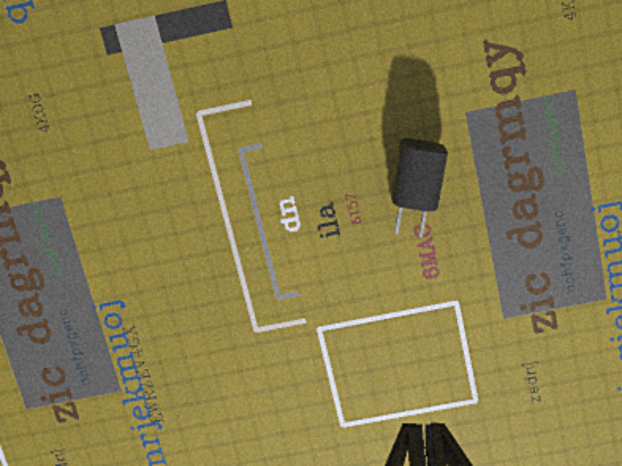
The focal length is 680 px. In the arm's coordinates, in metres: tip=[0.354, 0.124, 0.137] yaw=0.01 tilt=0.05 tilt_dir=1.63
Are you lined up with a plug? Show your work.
Plug: pixel (418, 178)
Going straight down, the gripper lands at: (400, 215)
Error right in the picture ≈ 0.008 m
Error up in the picture ≈ 0.027 m
Picture right, in the arm's axes = (cos(yaw), sin(yaw)) = (cos(0.01), sin(0.01)) = (1.000, 0.010)
Picture up, in the arm's axes = (-sin(yaw), cos(yaw)) = (-0.010, 1.000)
Move = error right · picture right + error up · picture up = 0.008 · (1.000, 0.010) + 0.027 · (-0.010, 1.000) = (0.008, 0.027) m
Target = tip + move = (0.354, 0.124) + (0.008, 0.027) = (0.362, 0.151) m
Length of the move = √(0.008² + 0.027²) = 0.028 m
Lined up (within 0.02 m)? 0.028 ≥ 0.02, so no
